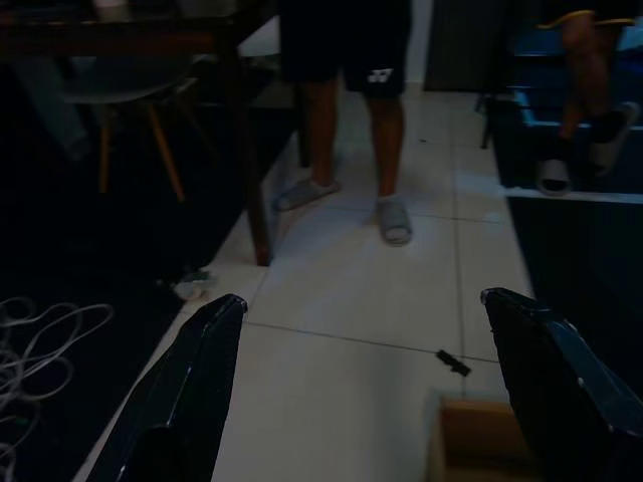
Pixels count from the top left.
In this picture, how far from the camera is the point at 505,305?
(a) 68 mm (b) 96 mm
b
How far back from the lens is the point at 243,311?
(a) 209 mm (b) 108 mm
b
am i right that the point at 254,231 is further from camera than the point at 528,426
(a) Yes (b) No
a
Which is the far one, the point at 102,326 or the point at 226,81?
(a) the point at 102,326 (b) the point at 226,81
a
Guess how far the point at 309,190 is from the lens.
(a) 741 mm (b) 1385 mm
b
